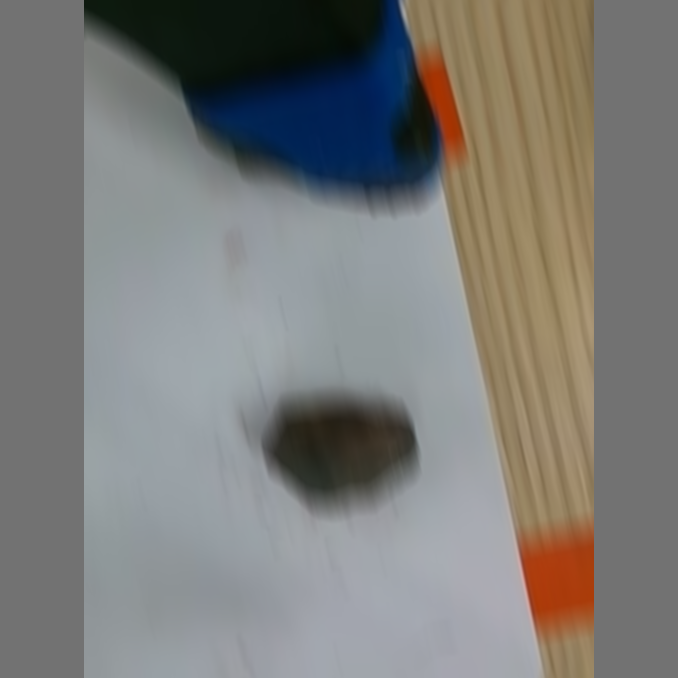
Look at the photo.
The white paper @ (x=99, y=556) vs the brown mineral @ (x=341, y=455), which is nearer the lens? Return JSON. {"estimate": "brown mineral"}
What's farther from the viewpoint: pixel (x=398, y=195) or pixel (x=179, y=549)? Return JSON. {"estimate": "pixel (x=179, y=549)"}
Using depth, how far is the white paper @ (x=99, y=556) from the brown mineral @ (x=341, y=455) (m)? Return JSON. {"estimate_m": 0.065}
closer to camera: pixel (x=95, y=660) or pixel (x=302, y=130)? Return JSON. {"estimate": "pixel (x=302, y=130)"}
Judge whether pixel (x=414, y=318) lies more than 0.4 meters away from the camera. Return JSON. {"estimate": false}
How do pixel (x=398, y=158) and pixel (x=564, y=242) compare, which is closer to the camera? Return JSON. {"estimate": "pixel (x=398, y=158)"}
